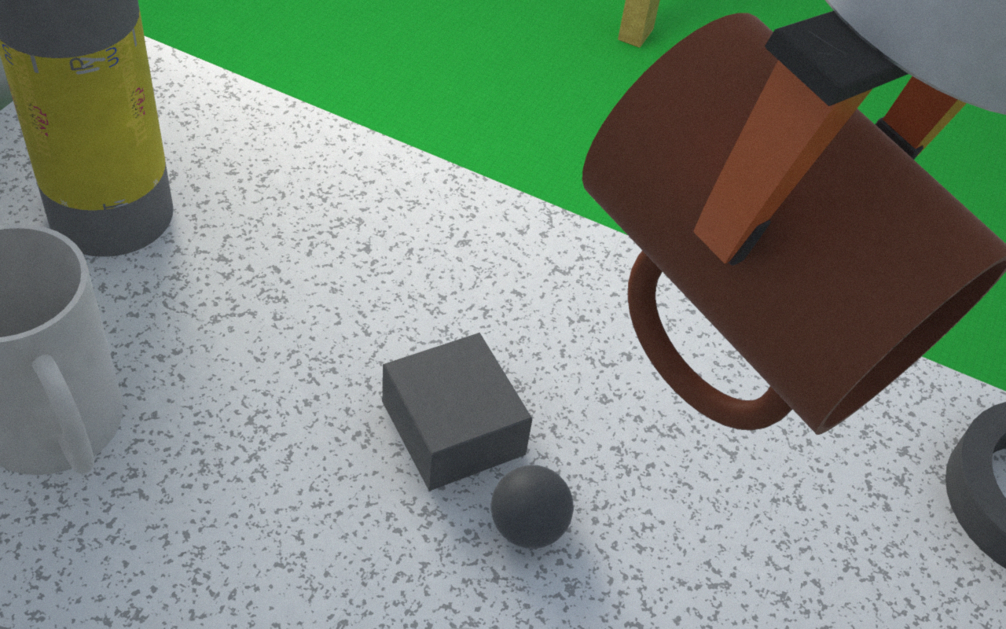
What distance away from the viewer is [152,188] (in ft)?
2.321

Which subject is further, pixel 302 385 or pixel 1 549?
pixel 302 385

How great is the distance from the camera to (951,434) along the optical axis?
0.692 meters

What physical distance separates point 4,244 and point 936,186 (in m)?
0.452

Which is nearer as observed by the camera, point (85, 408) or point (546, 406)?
point (85, 408)

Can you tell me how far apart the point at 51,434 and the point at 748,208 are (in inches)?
16.59

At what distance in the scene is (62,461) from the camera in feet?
2.025

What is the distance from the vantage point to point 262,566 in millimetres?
598

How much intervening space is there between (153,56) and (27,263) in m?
0.296

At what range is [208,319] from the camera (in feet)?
2.291

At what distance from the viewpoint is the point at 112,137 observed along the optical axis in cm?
65.9

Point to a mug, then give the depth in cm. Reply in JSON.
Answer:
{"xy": [52, 357], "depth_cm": 56.0}

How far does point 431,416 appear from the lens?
2.044ft

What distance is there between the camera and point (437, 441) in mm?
613

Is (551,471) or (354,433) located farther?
(354,433)

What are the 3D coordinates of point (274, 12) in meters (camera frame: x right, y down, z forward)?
(-0.373, -0.493, 1.926)

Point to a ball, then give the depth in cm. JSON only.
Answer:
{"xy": [532, 506], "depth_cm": 58.9}

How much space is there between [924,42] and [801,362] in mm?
97

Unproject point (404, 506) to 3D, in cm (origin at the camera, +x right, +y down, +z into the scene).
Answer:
(-5.3, 10.2, 62.8)
